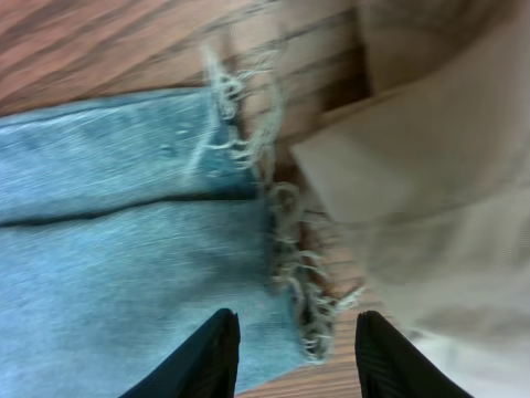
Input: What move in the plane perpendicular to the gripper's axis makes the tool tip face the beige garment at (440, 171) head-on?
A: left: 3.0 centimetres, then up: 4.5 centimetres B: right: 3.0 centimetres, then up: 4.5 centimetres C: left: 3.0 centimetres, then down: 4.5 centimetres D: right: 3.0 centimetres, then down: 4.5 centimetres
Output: B
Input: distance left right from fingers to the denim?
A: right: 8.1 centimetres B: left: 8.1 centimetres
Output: B
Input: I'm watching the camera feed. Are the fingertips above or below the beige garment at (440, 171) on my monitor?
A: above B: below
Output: B
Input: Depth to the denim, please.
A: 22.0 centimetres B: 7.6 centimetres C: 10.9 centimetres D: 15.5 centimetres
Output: D
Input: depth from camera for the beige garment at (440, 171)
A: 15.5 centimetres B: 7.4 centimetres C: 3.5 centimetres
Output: B
